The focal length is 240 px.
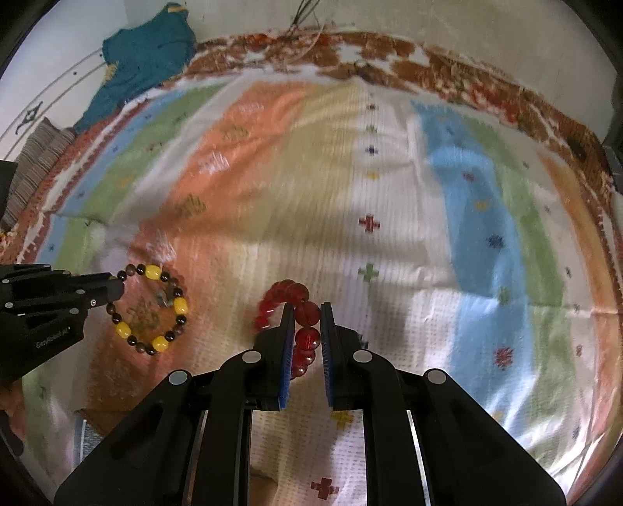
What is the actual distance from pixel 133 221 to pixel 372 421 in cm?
28.8

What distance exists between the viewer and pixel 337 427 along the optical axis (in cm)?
13.4

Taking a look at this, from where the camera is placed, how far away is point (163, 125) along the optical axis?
330mm

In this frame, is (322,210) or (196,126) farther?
(196,126)

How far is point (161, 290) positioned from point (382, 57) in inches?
27.28

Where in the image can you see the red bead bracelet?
(286, 296)

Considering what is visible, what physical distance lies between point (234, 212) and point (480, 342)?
257mm

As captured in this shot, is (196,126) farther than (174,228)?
Yes

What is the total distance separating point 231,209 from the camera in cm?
22.8

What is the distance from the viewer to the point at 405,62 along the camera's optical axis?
1.452 feet

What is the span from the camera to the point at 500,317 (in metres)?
0.164

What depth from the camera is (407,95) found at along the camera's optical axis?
38.0cm

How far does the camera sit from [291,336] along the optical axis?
0.313 ft

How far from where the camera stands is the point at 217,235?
202 millimetres

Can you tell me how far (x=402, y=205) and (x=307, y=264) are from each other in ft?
0.380

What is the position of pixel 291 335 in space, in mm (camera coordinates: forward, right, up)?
(96, -8, -34)

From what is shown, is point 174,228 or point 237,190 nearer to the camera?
point 174,228

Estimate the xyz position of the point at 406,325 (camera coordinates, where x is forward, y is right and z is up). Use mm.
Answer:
(166, 72, -53)
